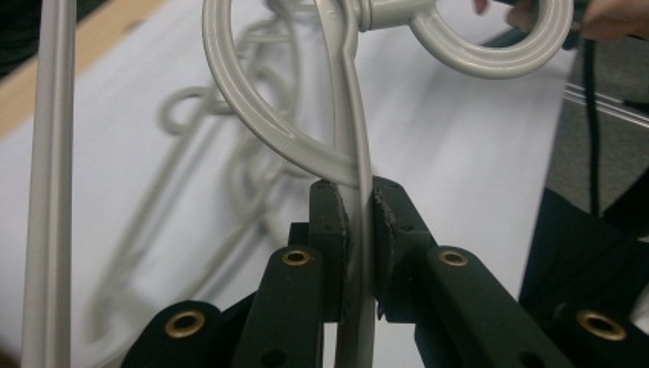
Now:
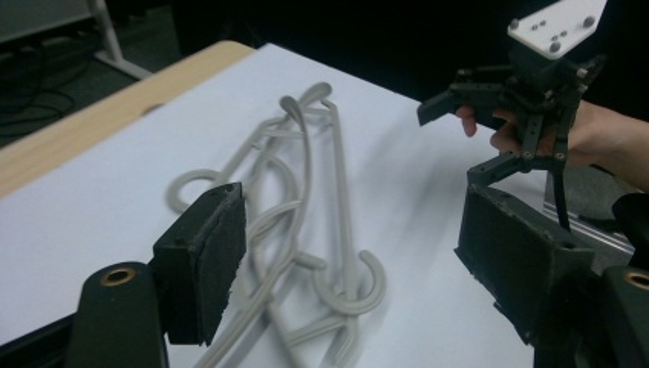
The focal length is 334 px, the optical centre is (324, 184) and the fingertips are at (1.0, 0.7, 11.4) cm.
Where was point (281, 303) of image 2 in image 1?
[277, 211]
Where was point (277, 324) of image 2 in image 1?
[274, 232]
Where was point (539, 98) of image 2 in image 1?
out of view
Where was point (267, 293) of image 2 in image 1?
[258, 204]
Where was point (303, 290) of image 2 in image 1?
[299, 198]
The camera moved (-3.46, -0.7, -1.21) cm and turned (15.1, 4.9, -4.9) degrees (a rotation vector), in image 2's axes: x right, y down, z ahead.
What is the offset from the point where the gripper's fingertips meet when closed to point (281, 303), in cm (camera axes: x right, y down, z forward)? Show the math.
Match in image 1: (277, 211)
Lens distortion: small
Without the rotation = (277, 211) rotated by (-15.1, -4.9, 4.9) degrees = (237, 299)
Parallax in x = 237 - 281 = -44 px
Pixels from centre = 237 - 324 = -87 px
Depth = (focal length * move right - pixels from centre * move ahead) / parallax = (334 * (-3.46) - (-87) * (-1.21)) / (-44) = (-1155.64 - 105.27) / (-44) = -1260.91 / (-44) = 28.7 cm
Right of the camera = (x - centre x) * depth / focal length = (281 - 324) * 28.7 / 334 = -3.7 cm
Down from the camera = (y - centre y) * depth / focal length = (303 - 184) * 28.7 / 334 = 10.2 cm
From the fingertips = (right, down, depth) - fingertips = (-3.7, 10.2, 28.7) - (1.0, 0.7, 11.4) = (-4.7, 9.5, 17.3) cm
Between the fingers? no
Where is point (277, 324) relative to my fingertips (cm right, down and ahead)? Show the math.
Match in image 1: (274, 232)
Lens distortion: small
Without the rotation = (274, 232) rotated by (-15.1, -4.9, 4.9) degrees = (231, 323)
Parallax in x = 231 - 277 = -46 px
Pixels from centre = 231 - 324 = -93 px
Depth = (focal length * move right - pixels from centre * move ahead) / parallax = (334 * (-3.46) - (-93) * (-1.21)) / (-46) = (-1155.64 - 112.53) / (-46) = -1268.17 / (-46) = 27.6 cm
Right of the camera = (x - centre x) * depth / focal length = (277 - 324) * 27.6 / 334 = -3.9 cm
Down from the camera = (y - centre y) * depth / focal length = (324 - 184) * 27.6 / 334 = 11.6 cm
From the fingertips = (right, down, depth) - fingertips = (-3.9, 11.6, 27.6) - (1.0, 0.7, 11.4) = (-4.9, 10.9, 16.2) cm
Between the fingers? no
